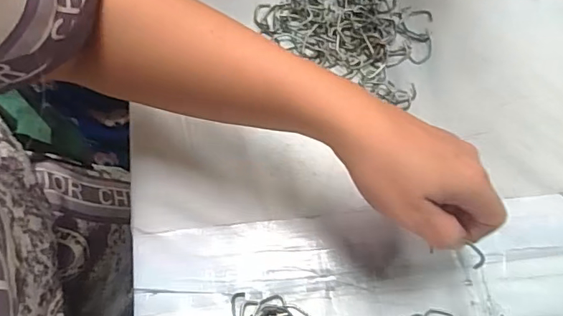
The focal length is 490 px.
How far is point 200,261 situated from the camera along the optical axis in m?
0.368

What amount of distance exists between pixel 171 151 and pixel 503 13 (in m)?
0.331

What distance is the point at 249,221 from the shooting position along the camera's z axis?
1.246 feet

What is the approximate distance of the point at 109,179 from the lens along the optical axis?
1.727 ft

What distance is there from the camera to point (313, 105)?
0.944ft

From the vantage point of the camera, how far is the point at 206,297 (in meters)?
0.357

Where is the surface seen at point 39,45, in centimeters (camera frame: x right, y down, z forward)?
(-12.8, -5.9, 26.1)

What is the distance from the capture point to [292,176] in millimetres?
395

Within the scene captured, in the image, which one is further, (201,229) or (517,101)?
(517,101)

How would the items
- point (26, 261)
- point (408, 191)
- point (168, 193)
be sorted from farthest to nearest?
point (168, 193), point (26, 261), point (408, 191)

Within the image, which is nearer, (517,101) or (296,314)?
(296,314)

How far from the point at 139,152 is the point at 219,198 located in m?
0.077

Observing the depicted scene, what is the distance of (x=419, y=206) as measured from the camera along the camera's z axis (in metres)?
0.273

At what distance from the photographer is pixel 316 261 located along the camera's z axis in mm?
367

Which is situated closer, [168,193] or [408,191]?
[408,191]

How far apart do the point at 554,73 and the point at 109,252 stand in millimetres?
456

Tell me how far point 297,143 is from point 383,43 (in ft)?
0.409

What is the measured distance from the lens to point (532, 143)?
0.408 meters

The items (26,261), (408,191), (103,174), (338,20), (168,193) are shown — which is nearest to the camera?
(408,191)

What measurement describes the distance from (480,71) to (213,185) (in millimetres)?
257

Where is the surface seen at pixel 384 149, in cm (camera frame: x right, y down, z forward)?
(5.8, -0.5, 27.6)

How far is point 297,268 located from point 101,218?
0.232 m

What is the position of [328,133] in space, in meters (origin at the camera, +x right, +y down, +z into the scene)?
(0.028, -0.014, 0.288)
